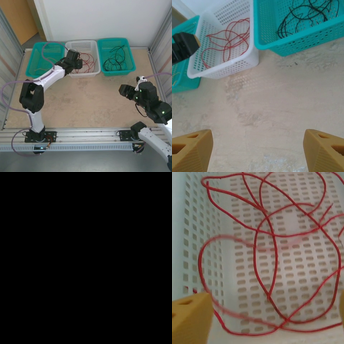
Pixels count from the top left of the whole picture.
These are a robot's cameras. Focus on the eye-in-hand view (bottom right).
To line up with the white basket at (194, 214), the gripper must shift left.
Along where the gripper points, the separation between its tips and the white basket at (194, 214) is 11.0 cm.
